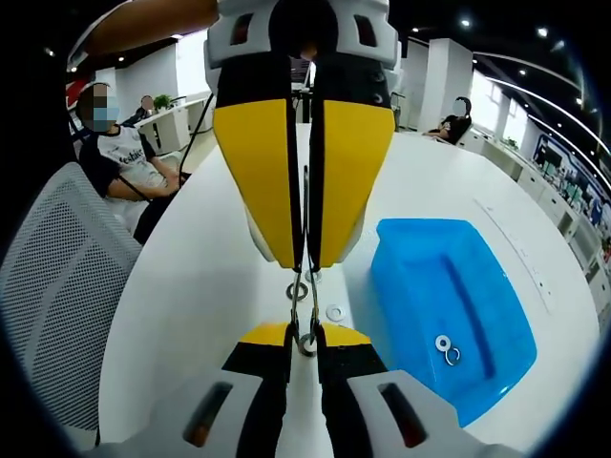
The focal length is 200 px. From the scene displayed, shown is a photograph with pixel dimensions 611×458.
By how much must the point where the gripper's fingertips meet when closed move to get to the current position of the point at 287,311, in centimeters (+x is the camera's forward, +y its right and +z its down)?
(2.8, -2.0, 0.2)

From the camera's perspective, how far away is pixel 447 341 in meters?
0.12

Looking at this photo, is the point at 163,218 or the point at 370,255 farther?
the point at 163,218

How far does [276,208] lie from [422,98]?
16.456 feet

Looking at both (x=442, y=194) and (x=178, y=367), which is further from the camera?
(x=442, y=194)

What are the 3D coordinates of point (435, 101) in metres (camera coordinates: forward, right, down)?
(2.714, 2.501, -2.575)

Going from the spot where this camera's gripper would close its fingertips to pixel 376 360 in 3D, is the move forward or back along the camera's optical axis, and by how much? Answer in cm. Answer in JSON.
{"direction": "back", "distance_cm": 5.8}

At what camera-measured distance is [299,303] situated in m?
0.16

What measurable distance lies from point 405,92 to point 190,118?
4515 millimetres

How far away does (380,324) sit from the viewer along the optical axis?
14.5 centimetres

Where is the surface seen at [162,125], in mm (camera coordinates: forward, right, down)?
(2287, -2351, -1748)

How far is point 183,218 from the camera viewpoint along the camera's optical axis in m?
0.23

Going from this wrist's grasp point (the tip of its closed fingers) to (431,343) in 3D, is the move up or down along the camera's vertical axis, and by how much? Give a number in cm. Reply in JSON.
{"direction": "down", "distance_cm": 3.0}

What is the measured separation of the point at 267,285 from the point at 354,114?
15.4 cm

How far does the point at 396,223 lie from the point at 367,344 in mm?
111

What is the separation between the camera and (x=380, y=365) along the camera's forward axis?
6.3cm

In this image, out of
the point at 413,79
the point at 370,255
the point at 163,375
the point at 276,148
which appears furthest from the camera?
the point at 413,79

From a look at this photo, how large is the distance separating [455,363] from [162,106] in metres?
4.09

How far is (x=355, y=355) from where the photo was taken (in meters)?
0.07

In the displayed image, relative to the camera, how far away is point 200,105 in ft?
9.67

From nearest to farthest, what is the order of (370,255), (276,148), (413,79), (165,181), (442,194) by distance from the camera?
(276,148), (370,255), (442,194), (165,181), (413,79)

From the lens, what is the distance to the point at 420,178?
349 mm

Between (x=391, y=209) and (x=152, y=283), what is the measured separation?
12.16 inches

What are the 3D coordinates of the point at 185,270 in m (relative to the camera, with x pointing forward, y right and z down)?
(0.175, -0.123, 0.038)

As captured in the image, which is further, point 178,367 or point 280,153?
point 178,367

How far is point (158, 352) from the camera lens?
0.358ft

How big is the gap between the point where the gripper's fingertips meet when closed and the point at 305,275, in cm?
6.0
